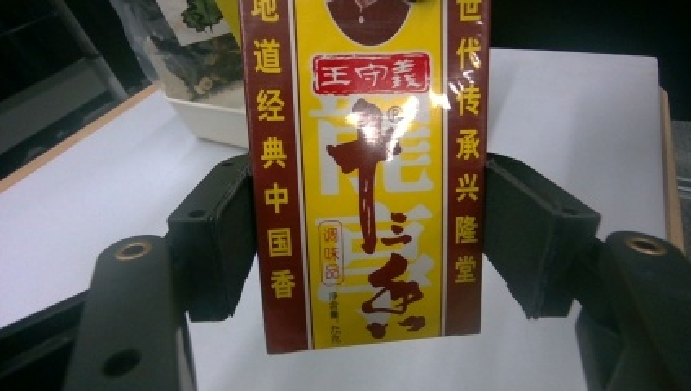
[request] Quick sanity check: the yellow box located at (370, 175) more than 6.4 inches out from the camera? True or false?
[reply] False.
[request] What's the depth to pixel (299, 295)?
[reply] 3.6 inches.
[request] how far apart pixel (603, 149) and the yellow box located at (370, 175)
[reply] 9.5 inches.
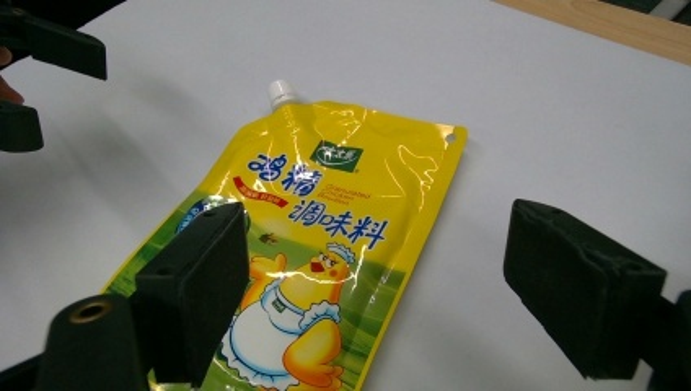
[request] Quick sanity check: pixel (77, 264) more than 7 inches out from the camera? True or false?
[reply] True.
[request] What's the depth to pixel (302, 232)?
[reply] 8.0 inches.
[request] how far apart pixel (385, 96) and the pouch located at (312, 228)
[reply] 4.8 inches.
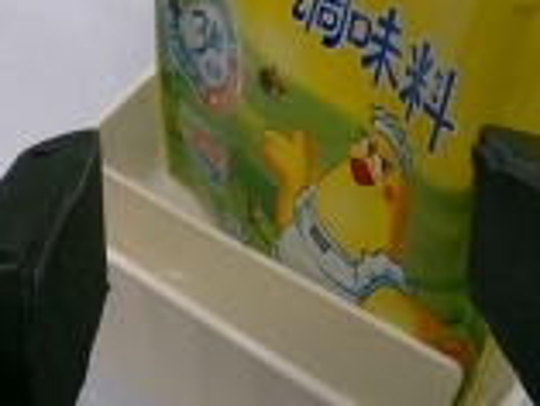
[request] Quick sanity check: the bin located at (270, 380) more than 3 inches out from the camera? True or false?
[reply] True.
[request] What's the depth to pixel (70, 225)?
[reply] 3.2 inches.
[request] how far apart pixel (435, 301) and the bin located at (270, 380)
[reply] 1.7 inches.
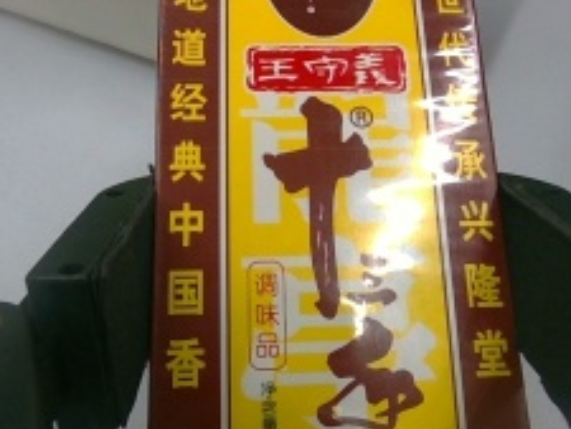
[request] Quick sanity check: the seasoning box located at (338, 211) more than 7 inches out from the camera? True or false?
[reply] False.
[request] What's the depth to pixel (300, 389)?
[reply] 3.0 inches.
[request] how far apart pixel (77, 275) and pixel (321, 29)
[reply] 2.2 inches.
